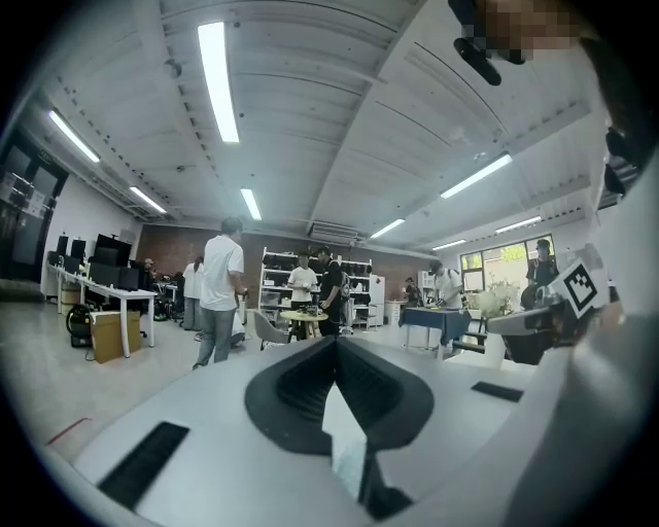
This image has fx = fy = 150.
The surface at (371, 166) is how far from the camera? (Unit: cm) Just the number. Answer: 214.4
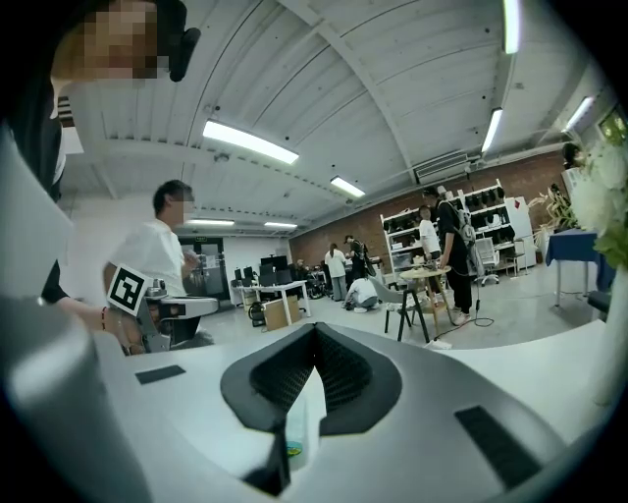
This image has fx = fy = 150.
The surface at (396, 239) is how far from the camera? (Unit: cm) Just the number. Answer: 374.7
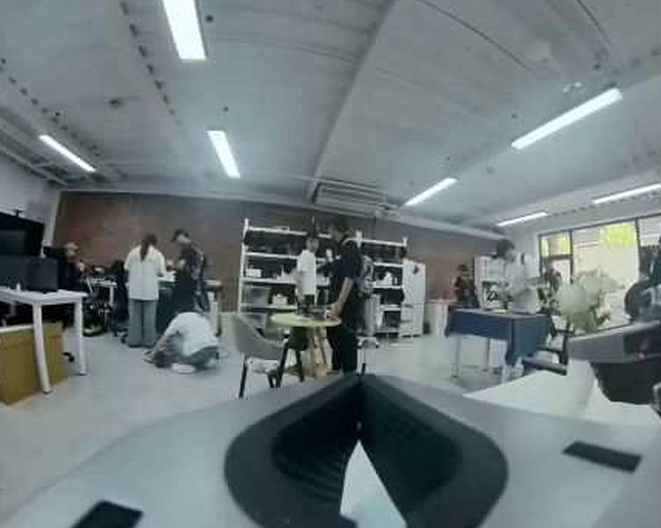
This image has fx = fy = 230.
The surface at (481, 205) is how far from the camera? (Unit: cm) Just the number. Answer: 430.6
